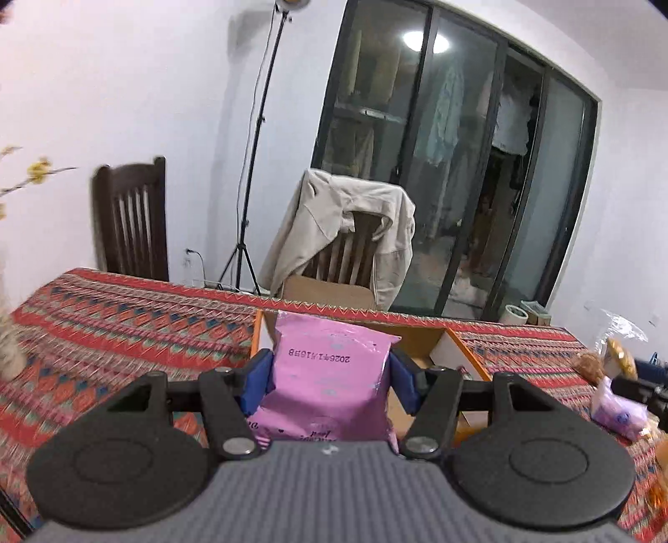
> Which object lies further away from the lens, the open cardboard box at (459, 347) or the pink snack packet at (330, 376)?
the open cardboard box
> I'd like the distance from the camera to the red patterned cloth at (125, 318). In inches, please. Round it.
18 in
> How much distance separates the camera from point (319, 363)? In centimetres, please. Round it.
13 cm
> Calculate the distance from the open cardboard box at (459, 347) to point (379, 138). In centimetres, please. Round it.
181 cm
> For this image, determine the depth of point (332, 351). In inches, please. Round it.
5 in
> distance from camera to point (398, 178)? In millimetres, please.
1950 mm
